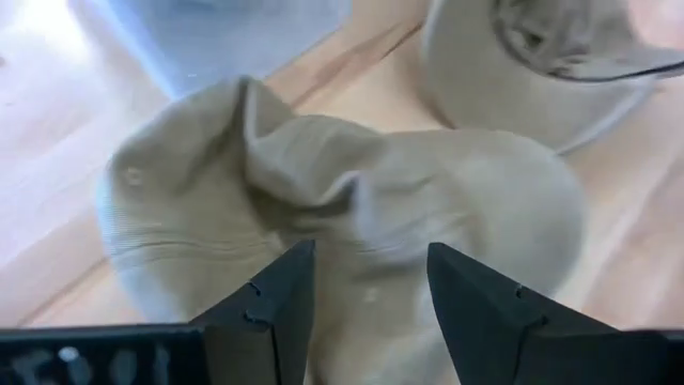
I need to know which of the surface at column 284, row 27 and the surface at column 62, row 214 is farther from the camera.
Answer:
surface at column 284, row 27
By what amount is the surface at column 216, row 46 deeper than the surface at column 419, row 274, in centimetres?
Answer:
4.9
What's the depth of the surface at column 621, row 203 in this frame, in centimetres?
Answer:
25.1
